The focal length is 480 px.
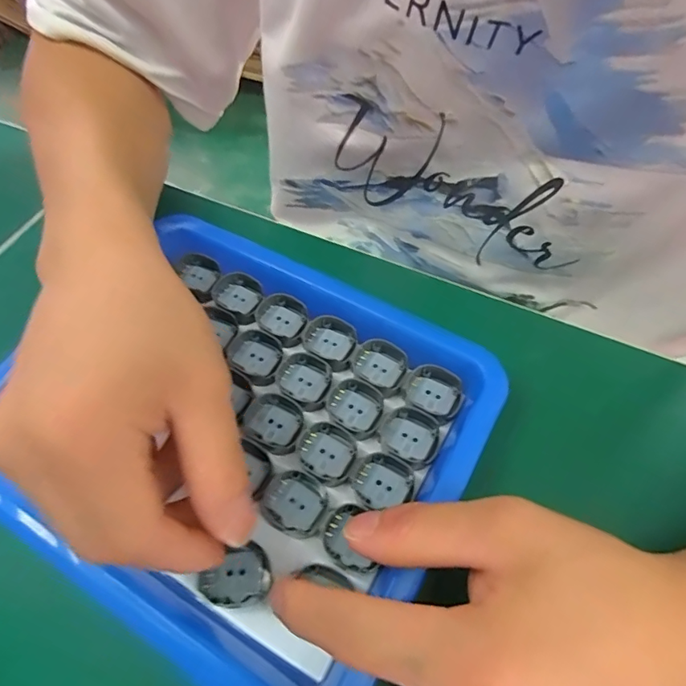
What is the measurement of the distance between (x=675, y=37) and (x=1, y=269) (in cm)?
36.5

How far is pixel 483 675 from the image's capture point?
0.403 feet

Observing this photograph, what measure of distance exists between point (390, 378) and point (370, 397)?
14mm

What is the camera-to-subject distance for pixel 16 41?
2.039m

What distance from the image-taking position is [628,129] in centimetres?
19.1

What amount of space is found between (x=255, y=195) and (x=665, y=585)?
143.6 cm

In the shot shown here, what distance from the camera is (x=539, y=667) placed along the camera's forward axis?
0.415 ft

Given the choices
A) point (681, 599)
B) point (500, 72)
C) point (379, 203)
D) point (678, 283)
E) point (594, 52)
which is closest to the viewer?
point (681, 599)

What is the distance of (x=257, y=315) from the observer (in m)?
0.265

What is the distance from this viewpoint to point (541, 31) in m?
0.181

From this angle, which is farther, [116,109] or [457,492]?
[116,109]

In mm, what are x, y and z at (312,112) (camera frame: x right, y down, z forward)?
(-16, -120, 250)

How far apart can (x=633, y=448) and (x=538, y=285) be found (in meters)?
0.096

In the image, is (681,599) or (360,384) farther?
(360,384)

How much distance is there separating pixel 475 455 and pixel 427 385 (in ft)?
0.147

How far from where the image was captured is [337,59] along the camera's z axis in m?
0.223

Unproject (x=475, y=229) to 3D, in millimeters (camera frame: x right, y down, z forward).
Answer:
(73, -63, 266)

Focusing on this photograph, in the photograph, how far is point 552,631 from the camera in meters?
0.132

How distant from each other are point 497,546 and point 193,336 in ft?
0.402

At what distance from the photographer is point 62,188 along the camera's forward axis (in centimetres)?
20.8

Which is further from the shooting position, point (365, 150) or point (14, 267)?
point (14, 267)

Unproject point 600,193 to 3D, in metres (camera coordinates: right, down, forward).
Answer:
(0.114, -0.066, 0.212)

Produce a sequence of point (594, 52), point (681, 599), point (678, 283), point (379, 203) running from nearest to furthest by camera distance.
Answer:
point (681, 599), point (594, 52), point (678, 283), point (379, 203)
